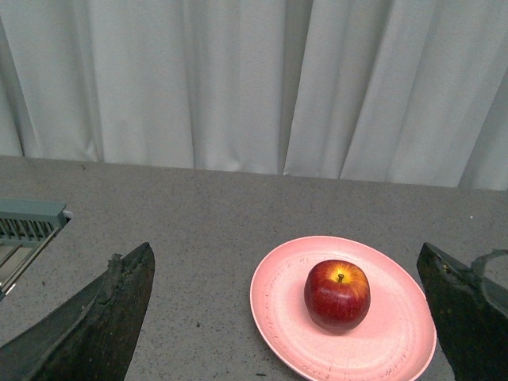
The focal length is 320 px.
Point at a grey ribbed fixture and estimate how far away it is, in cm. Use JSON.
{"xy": [24, 233], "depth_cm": 57.9}
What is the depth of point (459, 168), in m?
0.69
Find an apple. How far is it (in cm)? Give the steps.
Pixel: (337, 296)
Opposite edges: (332, 327), (342, 260)
Apparent size = √((342 - 332)² + (327 - 260)²) = 68 px
Real size ≈ 7.8 cm
Distance from the camera = focal length · real size / apparent size = 320 · 7.8 / 68 = 36.7 cm
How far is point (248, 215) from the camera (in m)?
0.58
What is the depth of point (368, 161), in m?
0.68
